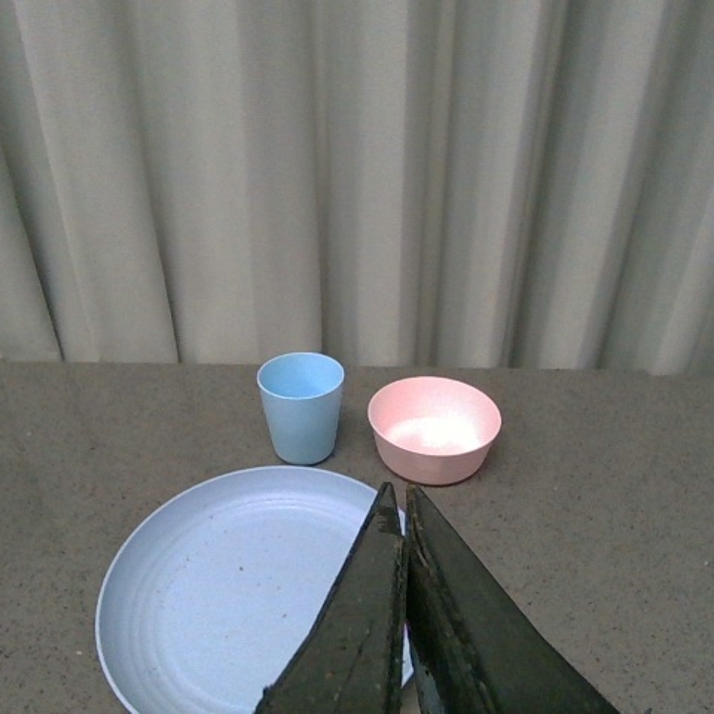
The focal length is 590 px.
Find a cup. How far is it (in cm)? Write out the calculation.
Position in the image: (302, 406)
Endpoints: (264, 409), (339, 409)
Span in the image = 339 - 264 = 75 px
Actual span: about 6.5 cm
Distance from the camera = focal length * actual span / span in the image = 590 * 6.5 / 75 = 51.1 cm
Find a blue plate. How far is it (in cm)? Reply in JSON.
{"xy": [201, 597], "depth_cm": 40.9}
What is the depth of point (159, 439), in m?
0.580
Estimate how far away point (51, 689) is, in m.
0.362
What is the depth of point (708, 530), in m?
0.469
